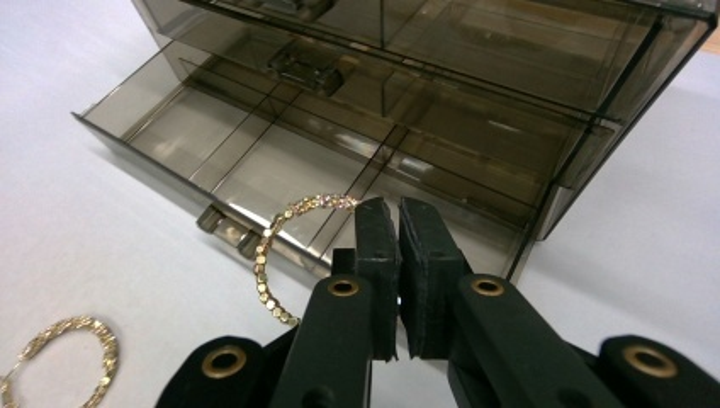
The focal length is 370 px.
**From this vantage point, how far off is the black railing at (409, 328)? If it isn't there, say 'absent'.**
absent

**What's the camera's distance to point (467, 123)?**
13.5cm

**Would the open drawer at (255, 153) be farther from the viewpoint than point (211, 311)? (yes/no)
If it isn't there, say 'absent'.**
yes

